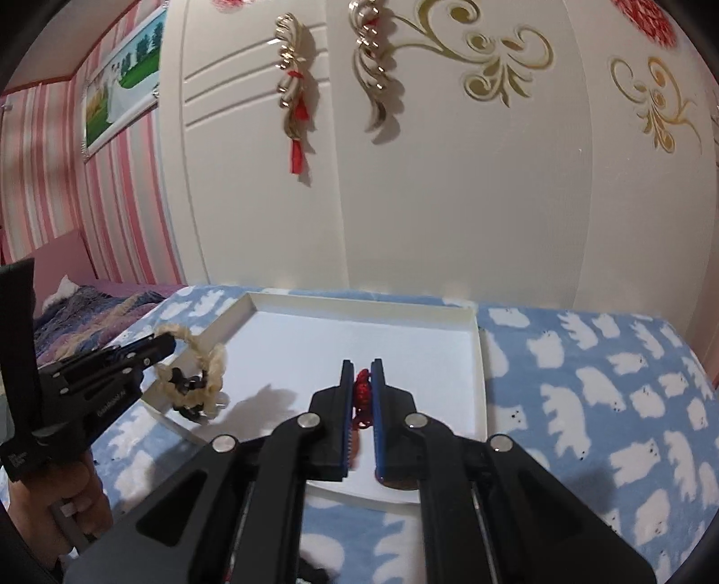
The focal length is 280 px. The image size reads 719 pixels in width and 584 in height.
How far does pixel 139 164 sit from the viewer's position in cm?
107.3

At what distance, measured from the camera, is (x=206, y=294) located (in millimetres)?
473

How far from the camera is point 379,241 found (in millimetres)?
405

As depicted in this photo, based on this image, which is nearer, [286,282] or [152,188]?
[286,282]

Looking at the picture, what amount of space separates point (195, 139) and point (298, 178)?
242 millimetres

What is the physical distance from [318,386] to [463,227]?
285 mm

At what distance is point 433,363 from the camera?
0.291m

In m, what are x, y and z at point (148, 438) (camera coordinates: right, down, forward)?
(-0.221, 0.150, 0.196)

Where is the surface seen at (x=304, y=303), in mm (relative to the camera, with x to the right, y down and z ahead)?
(-77, 12, 376)

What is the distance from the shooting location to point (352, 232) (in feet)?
1.337

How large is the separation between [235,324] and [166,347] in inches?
7.78

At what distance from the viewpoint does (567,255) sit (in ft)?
1.131

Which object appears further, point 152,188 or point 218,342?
point 152,188

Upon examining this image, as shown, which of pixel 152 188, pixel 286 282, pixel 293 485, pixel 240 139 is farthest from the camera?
pixel 152 188

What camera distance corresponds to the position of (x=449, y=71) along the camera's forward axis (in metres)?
0.267

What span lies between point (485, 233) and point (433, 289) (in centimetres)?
11.8

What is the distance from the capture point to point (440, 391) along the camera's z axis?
255mm
